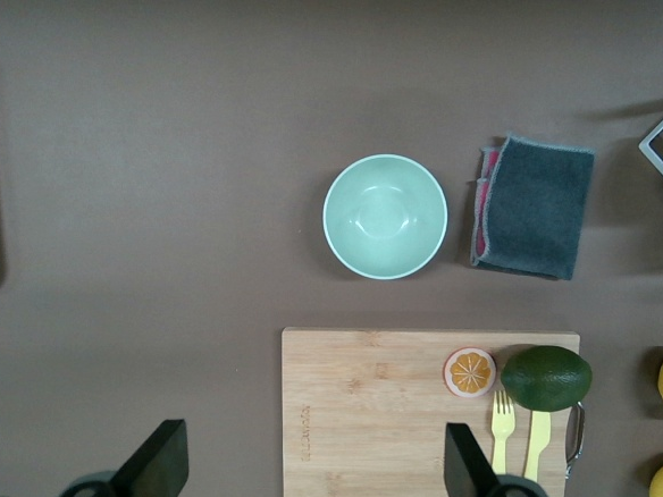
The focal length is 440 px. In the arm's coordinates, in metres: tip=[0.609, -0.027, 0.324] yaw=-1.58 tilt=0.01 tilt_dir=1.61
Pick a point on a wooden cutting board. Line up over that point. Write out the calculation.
Wooden cutting board: at (370, 405)
Going straight down, the gripper lands at: (338, 294)
Gap right in the picture ≈ 0.033 m
Gap up in the picture ≈ -0.126 m
Picture right, in the arm's axes = (cos(yaw), sin(yaw)) = (cos(-1.58), sin(-1.58)) = (-0.009, -1.000)
Picture up, in the arm's axes = (-sin(yaw), cos(yaw)) = (1.000, -0.009)
Move = gap right · picture right + gap up · picture up = 0.033 · (-0.009, -1.000) + (-0.126) · (1.000, -0.009) = (-0.126, -0.032) m
Target = tip + move = (0.609, -0.027) + (-0.126, -0.032) = (0.483, -0.059) m
Length of the move = √((-0.126)² + (-0.032)²) = 0.130 m
Lined up before moving (within 0.02 m)? 0.130 ≥ 0.02, so no
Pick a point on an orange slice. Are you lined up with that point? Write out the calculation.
Orange slice: at (468, 371)
Going straight down, the gripper lands at: (338, 294)
Gap right in the picture ≈ 0.141 m
Gap up in the picture ≈ -0.087 m
Picture right, in the arm's axes = (cos(yaw), sin(yaw)) = (cos(-1.58), sin(-1.58)) = (-0.009, -1.000)
Picture up, in the arm's axes = (-sin(yaw), cos(yaw)) = (1.000, -0.009)
Move = gap right · picture right + gap up · picture up = 0.141 · (-0.009, -1.000) + (-0.087) · (1.000, -0.009) = (-0.088, -0.140) m
Target = tip + move = (0.609, -0.027) + (-0.088, -0.140) = (0.521, -0.167) m
Length of the move = √((-0.088)² + (-0.140)²) = 0.165 m
Lined up (within 0.02 m)? 0.165 ≥ 0.02, so no
